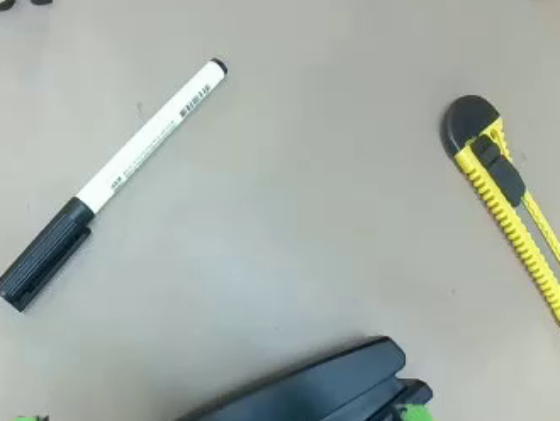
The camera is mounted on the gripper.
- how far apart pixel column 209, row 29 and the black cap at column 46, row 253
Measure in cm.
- ~12.9 centimetres
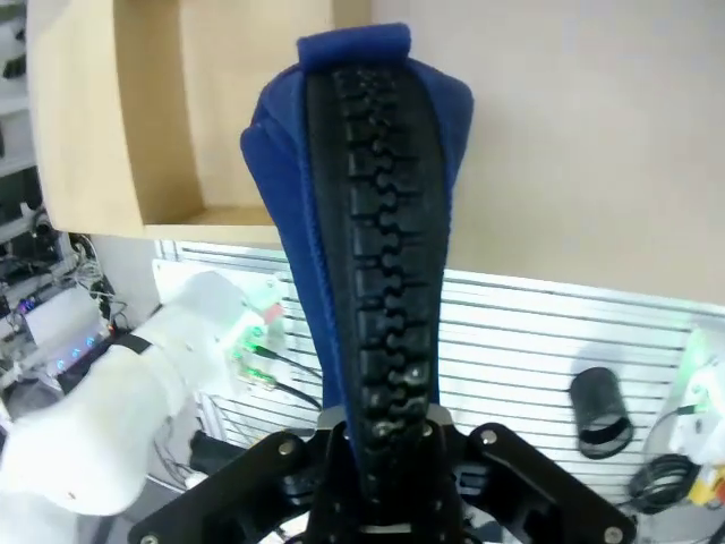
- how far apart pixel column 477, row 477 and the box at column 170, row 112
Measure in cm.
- ~35.9 centimetres
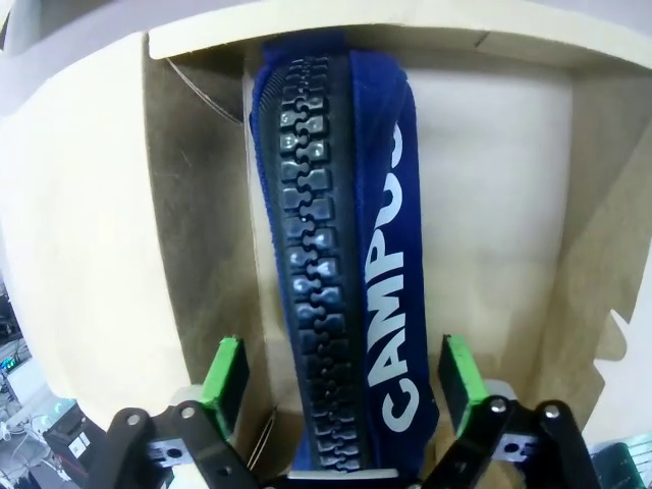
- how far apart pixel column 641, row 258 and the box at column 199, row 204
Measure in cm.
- ~18.5 centimetres
